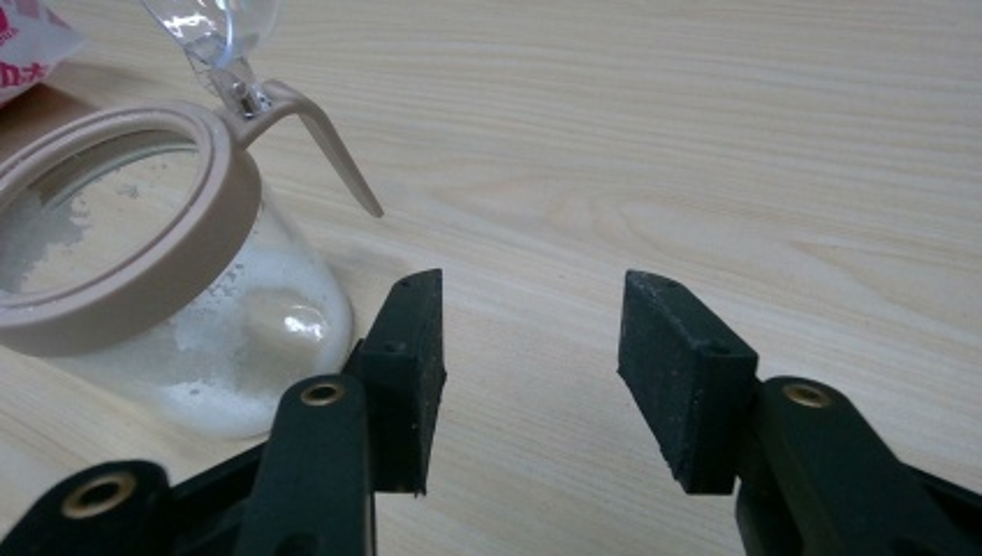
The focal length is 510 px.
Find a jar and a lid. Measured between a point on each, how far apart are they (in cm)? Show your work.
Jar: at (172, 295), depth ≈ 12.0 cm
Lid: at (130, 193), depth ≈ 17.1 cm
Gap across the image ≈ 5.7 cm
Depth gap = 17.1 - 12.0 = 5.1 cm
Total distance = √(gap across the image² + depth gap²) = √(5.7² + 5.1²) = 7.6 cm
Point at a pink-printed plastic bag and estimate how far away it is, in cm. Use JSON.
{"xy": [38, 40], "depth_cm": 29.6}
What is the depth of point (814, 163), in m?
0.221
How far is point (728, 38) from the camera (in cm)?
27.9
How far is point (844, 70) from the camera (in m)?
0.251
